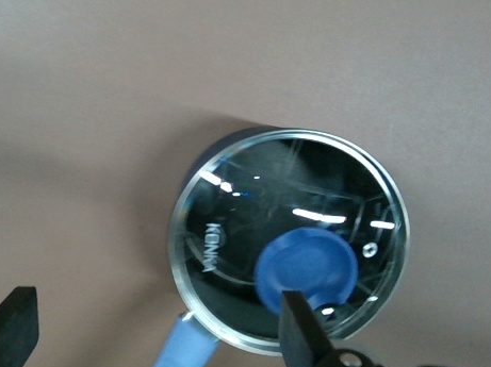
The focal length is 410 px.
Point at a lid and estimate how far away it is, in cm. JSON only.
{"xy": [284, 209], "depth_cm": 31.4}
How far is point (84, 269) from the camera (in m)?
0.39
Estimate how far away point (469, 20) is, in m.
0.36
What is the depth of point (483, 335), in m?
0.41
